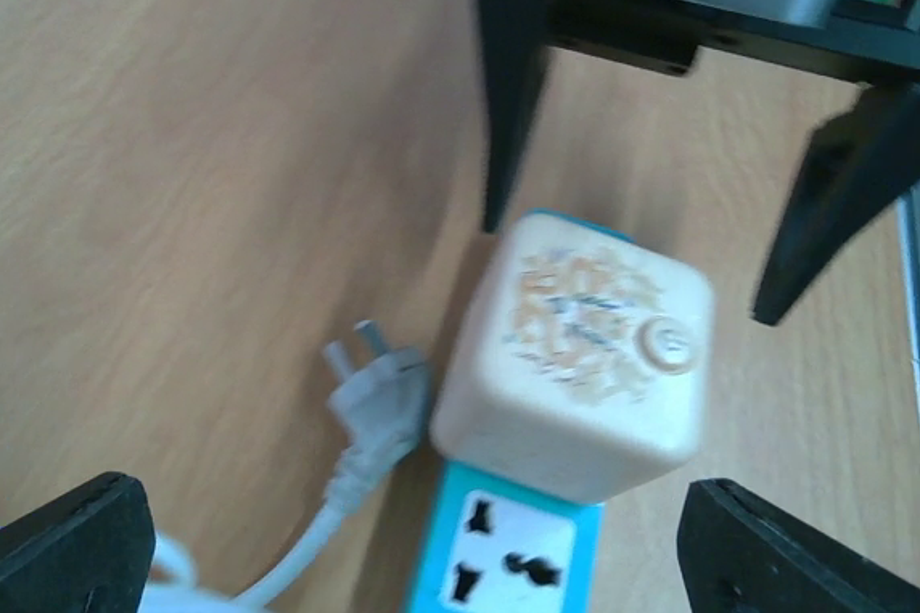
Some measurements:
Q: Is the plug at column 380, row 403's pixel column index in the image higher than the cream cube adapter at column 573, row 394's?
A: No
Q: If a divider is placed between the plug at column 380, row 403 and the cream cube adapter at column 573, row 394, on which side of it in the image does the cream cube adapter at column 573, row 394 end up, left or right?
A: Right
